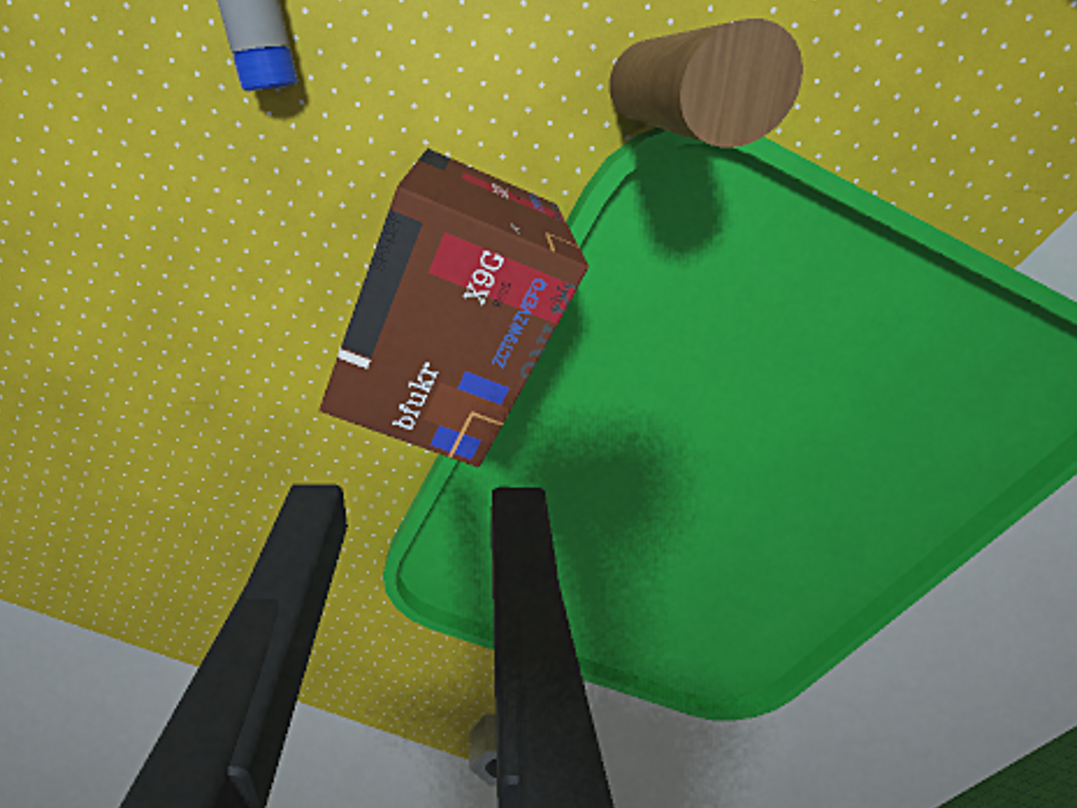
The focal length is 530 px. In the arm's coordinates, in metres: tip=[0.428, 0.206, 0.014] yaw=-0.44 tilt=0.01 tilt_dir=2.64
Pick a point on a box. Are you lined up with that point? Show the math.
Box: pixel (453, 309)
Where the gripper would land: (443, 350)
Offset right in the image ≈ 0.003 m
Offset up in the image ≈ 0.012 m
Image right, in the arm's axes = (cos(yaw), sin(yaw)) = (cos(-0.44), sin(-0.44)) = (0.905, -0.426)
Image up, in the arm's axes = (-sin(yaw), cos(yaw)) = (0.426, 0.905)
Move = offset right × image right + offset up × image up = 0.003 × (0.905, -0.426) + 0.012 × (0.426, 0.905) = (0.008, 0.010) m
Target = tip + move = (0.428, 0.206) + (0.008, 0.010) = (0.436, 0.216) m
Distance to move = √(0.008² + 0.010²) = 0.013 m
Lined up (within 0.02 m)? 0.013 < 0.02, so yes
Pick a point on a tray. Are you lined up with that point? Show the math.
Tray: pixel (767, 426)
Where the gripper would land: (443, 350)
Offset right in the image ≈ 0.133 m
Offset up in the image ≈ -0.071 m
Image right, in the arm's axes = (cos(yaw), sin(yaw)) = (cos(-0.44), sin(-0.44)) = (0.905, -0.426)
Image up, in the arm's axes = (-sin(yaw), cos(yaw)) = (0.426, 0.905)
Move = offset right × image right + offset up × image up = 0.133 × (0.905, -0.426) + (-0.071) × (0.426, 0.905) = (0.090, -0.121) m
Target = tip + move = (0.428, 0.206) + (0.090, -0.121) = (0.518, 0.085) m
Distance to move = √(0.090² + (-0.121)²) = 0.151 m
Lined up (within 0.02 m)? 0.151 ≥ 0.02, so no
